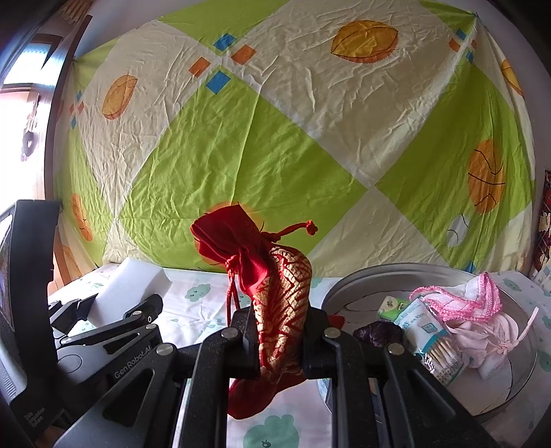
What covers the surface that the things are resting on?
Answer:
They are on a surface covered with a white cloth that has a pale green pattern.
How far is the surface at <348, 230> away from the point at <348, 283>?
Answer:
About 129 mm apart.
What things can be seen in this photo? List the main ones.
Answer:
Black gripper, red and gold fabric pouch, round metal bowl, pink cloth, patterned cloth backdrop
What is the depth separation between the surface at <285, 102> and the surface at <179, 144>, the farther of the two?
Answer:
Close to 44 mm.
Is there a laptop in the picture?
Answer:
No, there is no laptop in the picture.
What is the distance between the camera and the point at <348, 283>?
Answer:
Close to 269 mm.
